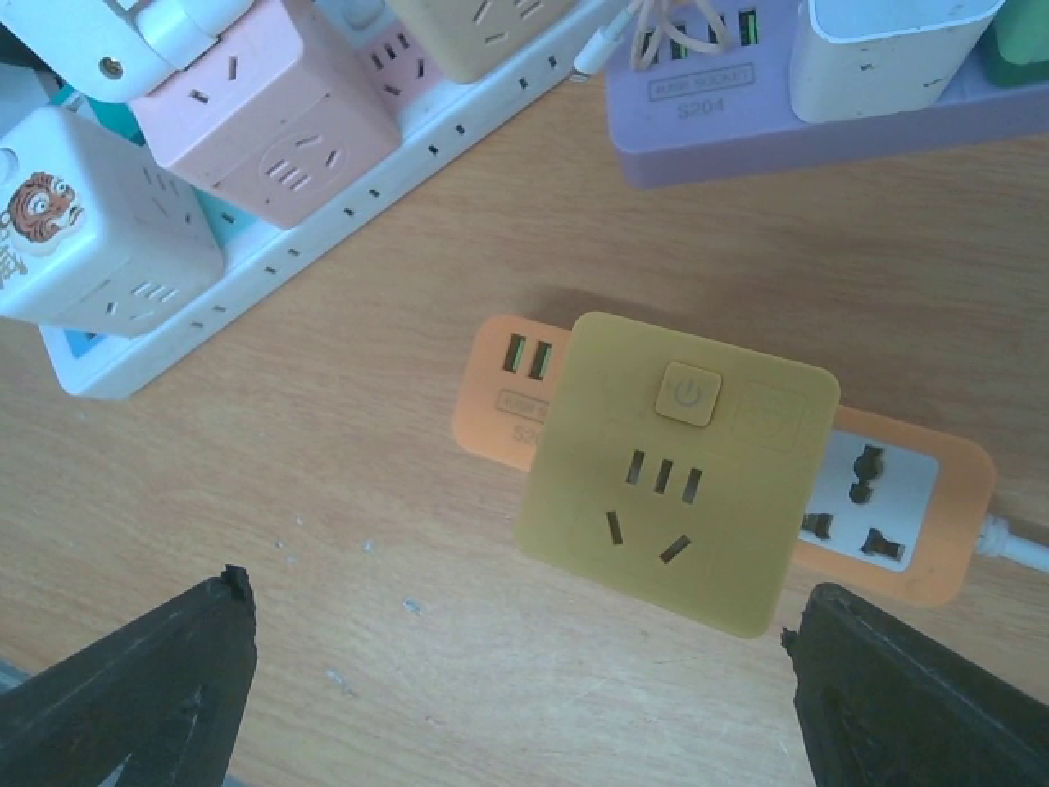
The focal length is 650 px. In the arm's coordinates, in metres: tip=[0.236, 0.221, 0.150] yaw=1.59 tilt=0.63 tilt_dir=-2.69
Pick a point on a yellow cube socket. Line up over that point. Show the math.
Yellow cube socket: pixel (676, 468)
Where the gripper would land: (591, 566)
Gap right in the picture ≈ 0.018 m
Gap up in the picture ≈ 0.022 m
Picture right, in the arm's axes = (cos(yaw), sin(yaw)) = (cos(1.59), sin(1.59)) = (-0.019, 1.000)
Picture up, in the arm's axes = (-sin(yaw), cos(yaw)) = (-1.000, -0.019)
Move = gap right × picture right + gap up × picture up = 0.018 × (-0.019, 1.000) + 0.022 × (-1.000, -0.019) = (-0.022, 0.018) m
Target = tip + move = (0.236, 0.221) + (-0.022, 0.018) = (0.214, 0.239) m
Distance to move = √((-0.022)² + 0.018²) = 0.028 m
Lined up already (within 0.02 m)? 0.028 ≥ 0.02, so no
